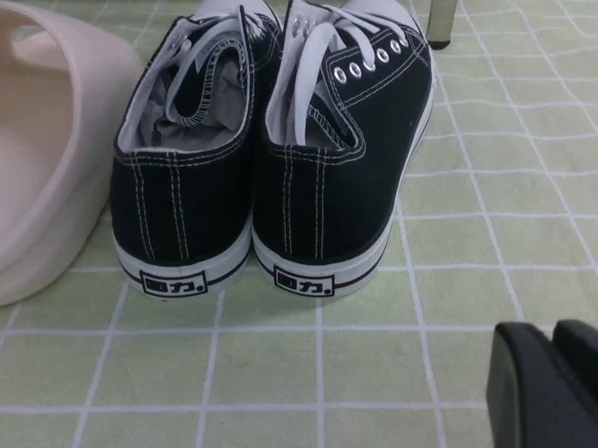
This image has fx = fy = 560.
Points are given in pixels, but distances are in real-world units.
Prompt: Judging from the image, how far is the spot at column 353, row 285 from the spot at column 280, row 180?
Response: 0.074 m

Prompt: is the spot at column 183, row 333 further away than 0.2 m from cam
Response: Yes

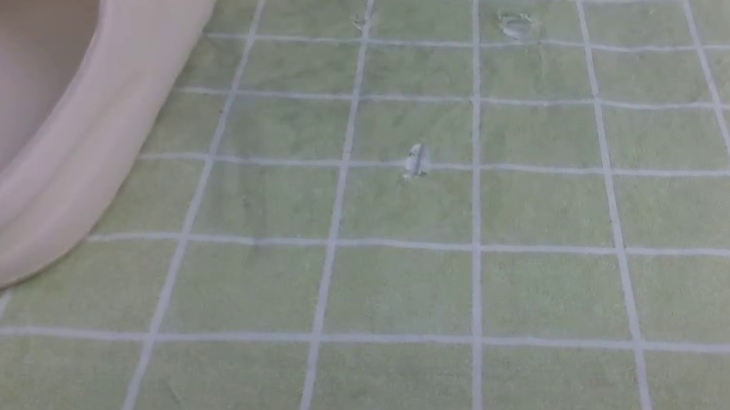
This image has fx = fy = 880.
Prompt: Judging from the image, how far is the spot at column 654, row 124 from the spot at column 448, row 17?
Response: 0.114 m

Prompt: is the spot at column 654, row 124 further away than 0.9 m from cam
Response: No

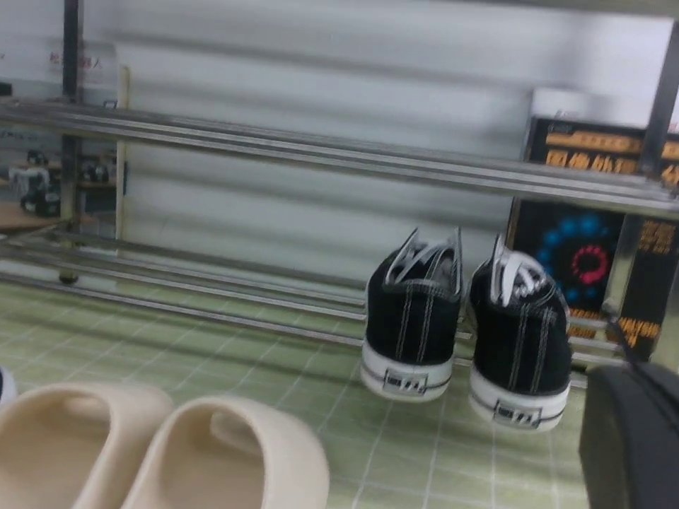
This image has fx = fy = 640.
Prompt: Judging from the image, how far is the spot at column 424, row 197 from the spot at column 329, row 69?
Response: 0.195 m

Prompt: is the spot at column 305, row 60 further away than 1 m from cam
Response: No

